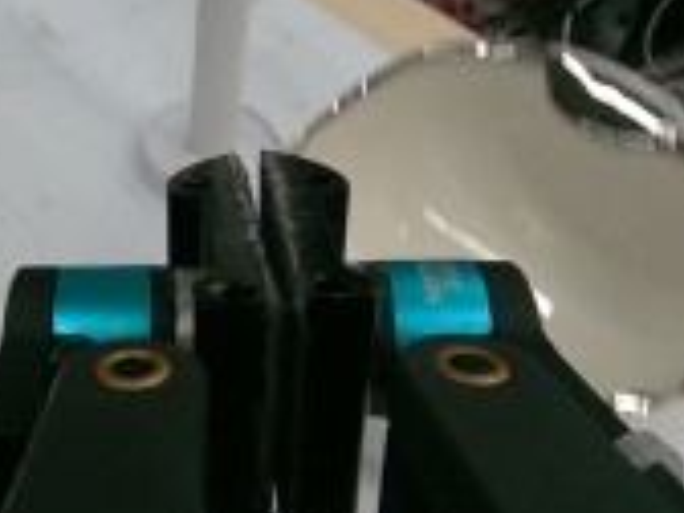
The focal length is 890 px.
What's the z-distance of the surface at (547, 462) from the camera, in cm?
6.6 cm
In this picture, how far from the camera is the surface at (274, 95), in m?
0.422 m
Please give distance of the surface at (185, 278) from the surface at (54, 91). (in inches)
13.1 in
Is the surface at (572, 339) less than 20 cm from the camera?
no
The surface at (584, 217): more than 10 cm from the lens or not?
yes
